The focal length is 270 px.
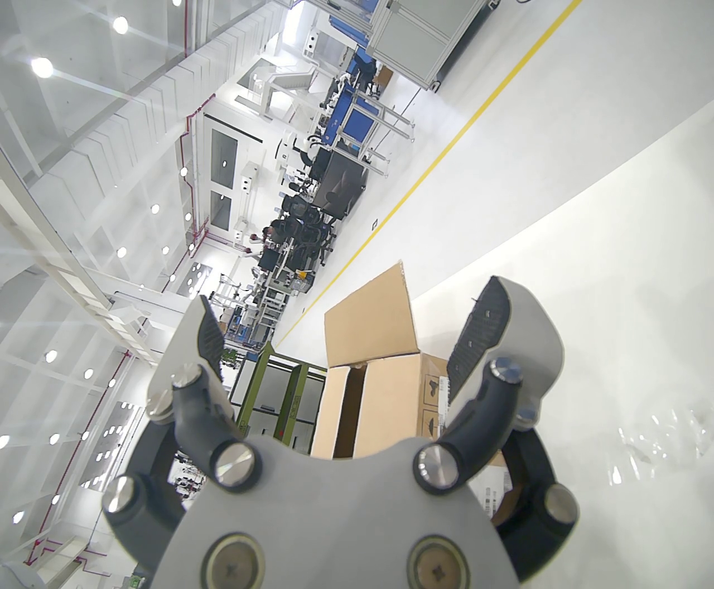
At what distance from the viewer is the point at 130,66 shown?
10.688 feet

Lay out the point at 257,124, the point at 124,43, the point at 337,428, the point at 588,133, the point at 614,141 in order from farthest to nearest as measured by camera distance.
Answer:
1. the point at 257,124
2. the point at 124,43
3. the point at 588,133
4. the point at 614,141
5. the point at 337,428

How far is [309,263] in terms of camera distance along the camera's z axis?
4.496 m

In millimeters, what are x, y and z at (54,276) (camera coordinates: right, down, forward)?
(-3671, -59, 3130)

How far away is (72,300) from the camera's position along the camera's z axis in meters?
3.874

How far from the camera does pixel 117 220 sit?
12.842 ft

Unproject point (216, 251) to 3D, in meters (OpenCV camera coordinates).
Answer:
(-2.819, -0.661, 5.748)

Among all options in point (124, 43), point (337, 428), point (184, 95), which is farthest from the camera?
point (184, 95)

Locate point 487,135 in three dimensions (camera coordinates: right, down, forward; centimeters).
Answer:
(94.9, -98.1, 171.4)

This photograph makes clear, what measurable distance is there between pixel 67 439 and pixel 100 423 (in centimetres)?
55.2

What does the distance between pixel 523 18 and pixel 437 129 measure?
99.7 cm

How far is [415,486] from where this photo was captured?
0.051 metres

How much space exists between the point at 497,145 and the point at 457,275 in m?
1.505

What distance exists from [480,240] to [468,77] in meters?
1.822

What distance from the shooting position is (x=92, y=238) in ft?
11.809

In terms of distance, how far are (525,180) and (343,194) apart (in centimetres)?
295.0

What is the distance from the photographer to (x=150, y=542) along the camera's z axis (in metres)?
0.049

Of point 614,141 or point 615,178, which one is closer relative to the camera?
point 615,178

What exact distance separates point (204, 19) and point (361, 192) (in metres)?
3.700

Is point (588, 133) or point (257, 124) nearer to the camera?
point (588, 133)

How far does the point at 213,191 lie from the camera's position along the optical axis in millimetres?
5619

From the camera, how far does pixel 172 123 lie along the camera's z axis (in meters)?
3.833
